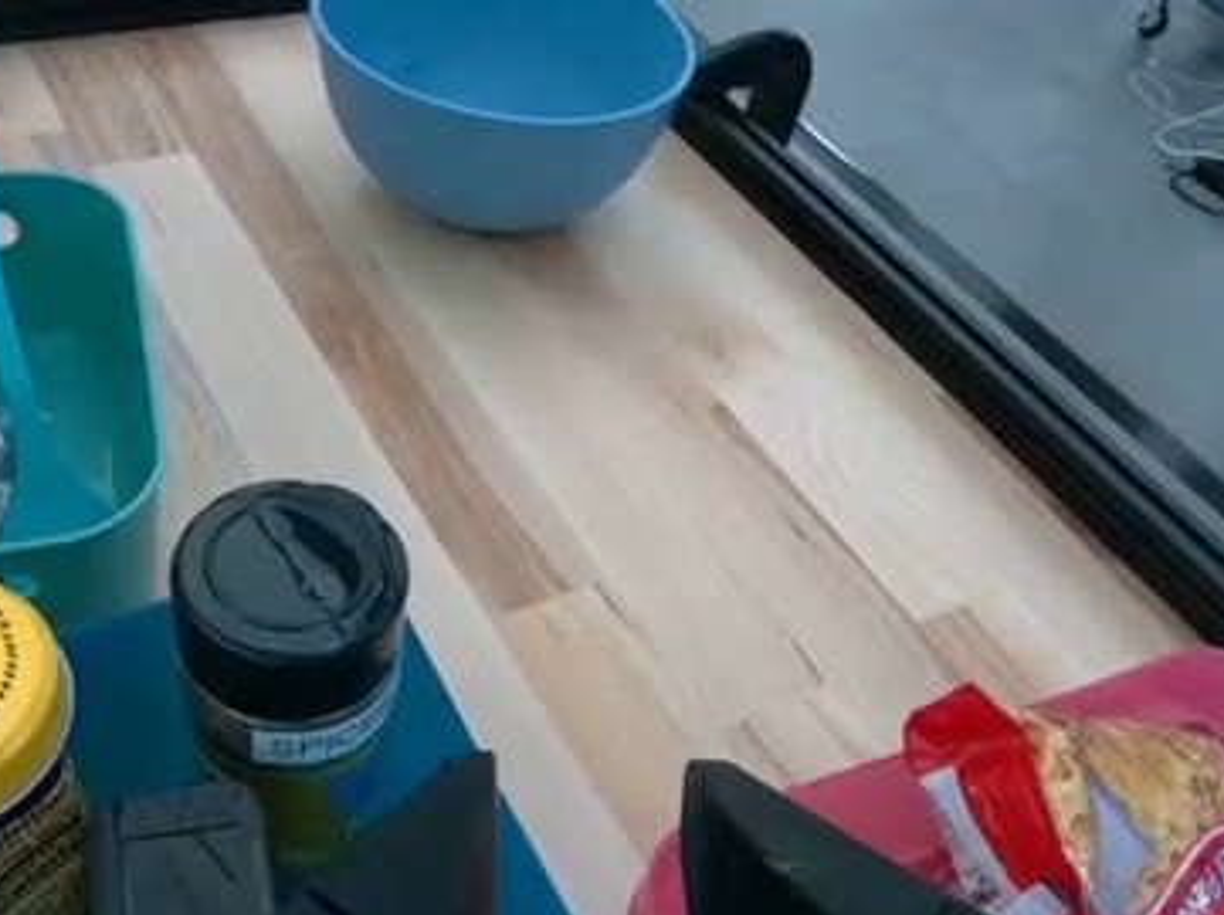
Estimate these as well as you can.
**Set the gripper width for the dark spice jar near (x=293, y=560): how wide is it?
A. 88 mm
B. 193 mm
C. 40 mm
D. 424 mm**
C

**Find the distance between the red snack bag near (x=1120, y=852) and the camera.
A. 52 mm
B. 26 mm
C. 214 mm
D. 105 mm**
C

